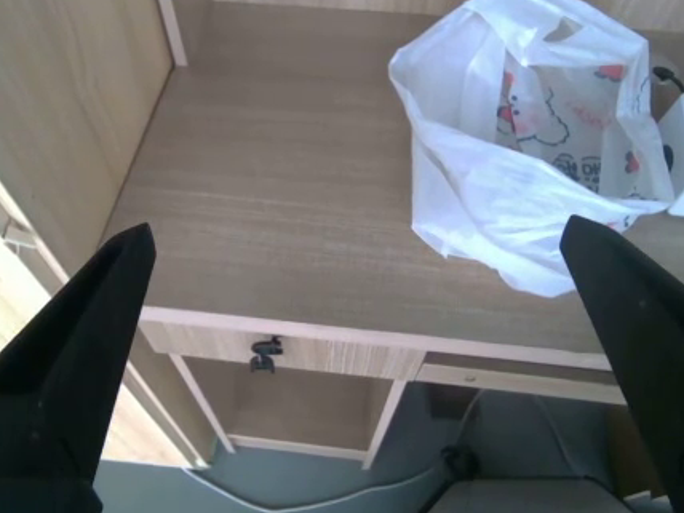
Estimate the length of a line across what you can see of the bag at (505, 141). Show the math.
Actual size ≈ 23.6 cm
Edges: (412, 158), (651, 116)
Apparent size = √((651 − 412)² + (158 − 116)²) = 243 px
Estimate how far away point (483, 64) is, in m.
0.566
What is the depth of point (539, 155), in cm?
54.4
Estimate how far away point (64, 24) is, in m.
0.397
